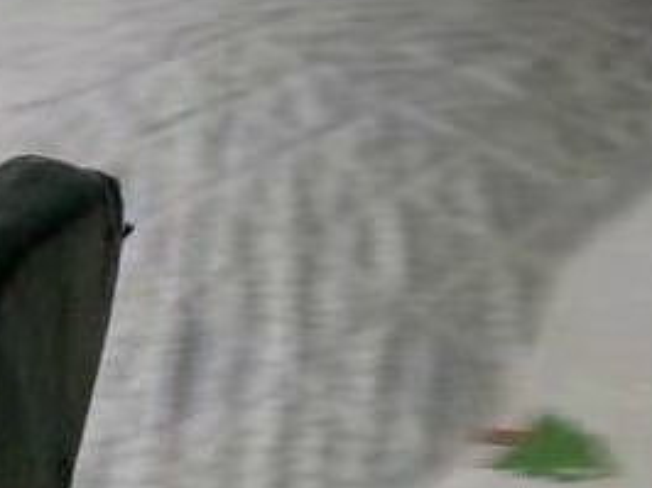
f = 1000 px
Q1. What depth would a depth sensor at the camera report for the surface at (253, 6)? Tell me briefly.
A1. Estimated at 99.6 centimetres.

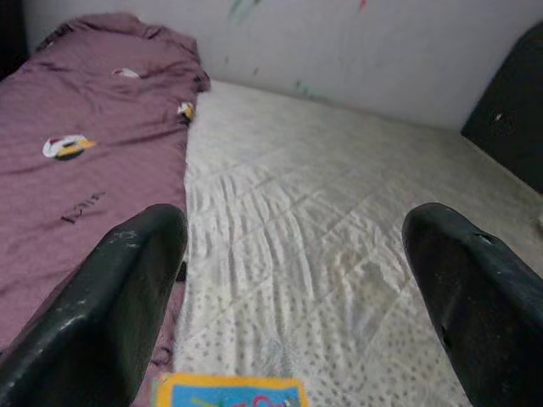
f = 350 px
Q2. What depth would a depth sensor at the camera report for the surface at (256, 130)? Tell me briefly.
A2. Estimated at 101.7 centimetres.

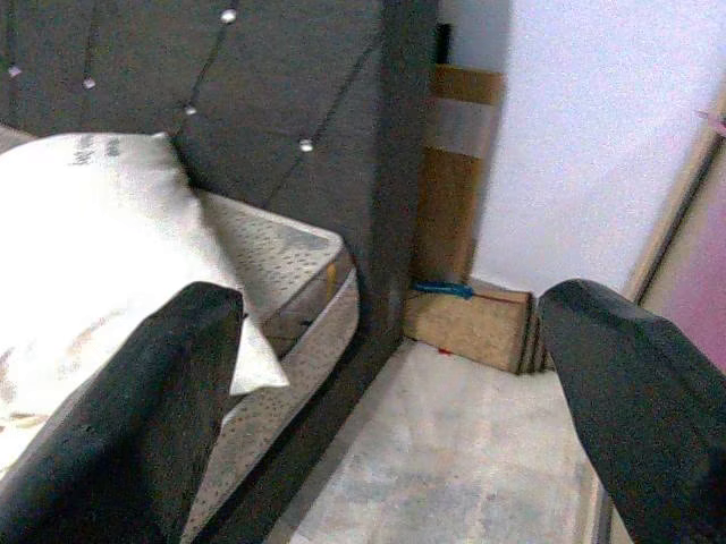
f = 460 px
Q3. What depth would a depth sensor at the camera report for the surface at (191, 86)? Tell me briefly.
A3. Estimated at 82.7 centimetres.

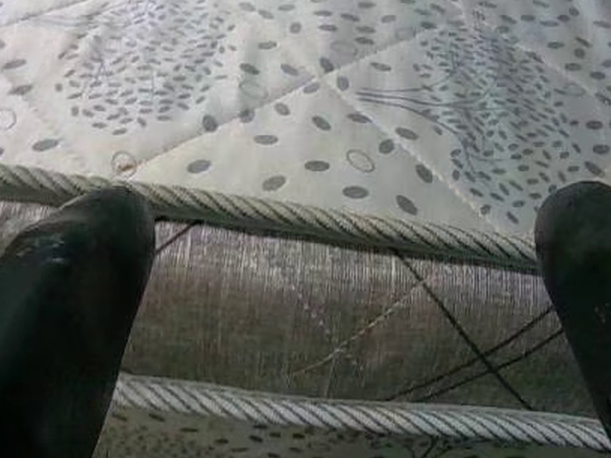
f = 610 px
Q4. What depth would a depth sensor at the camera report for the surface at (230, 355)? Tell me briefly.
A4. Estimated at 21.0 centimetres.

